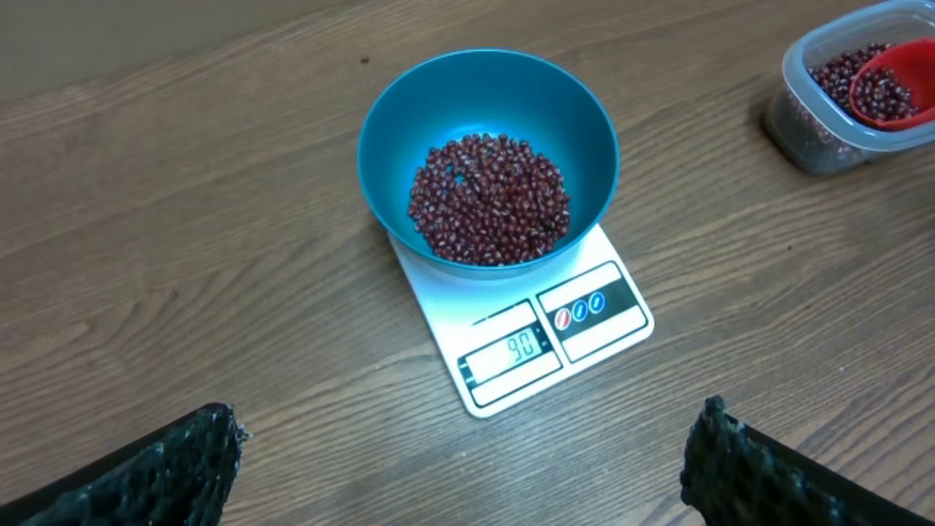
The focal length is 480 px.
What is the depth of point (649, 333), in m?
0.360
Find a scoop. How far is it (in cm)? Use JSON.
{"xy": [907, 59], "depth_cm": 40.0}
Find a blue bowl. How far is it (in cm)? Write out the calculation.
Location: (498, 92)
Endpoints: (403, 75), (572, 244)
Apparent size = √((572 - 403)² + (244 - 75)²) = 239 px
Real size ≈ 16.4 cm
Depth = focal length · real size / apparent size = 480 · 16.4 / 239 = 32.9 cm
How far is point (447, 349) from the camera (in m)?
0.338
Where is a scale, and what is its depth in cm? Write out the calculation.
Location: (528, 328)
Endpoints: (431, 331), (612, 245)
Apparent size = √((612 - 431)² + (331 - 245)²) = 200 px
Real size ≈ 15.1 cm
Depth = focal length · real size / apparent size = 480 · 15.1 / 200 = 36.2 cm
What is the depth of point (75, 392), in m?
0.345
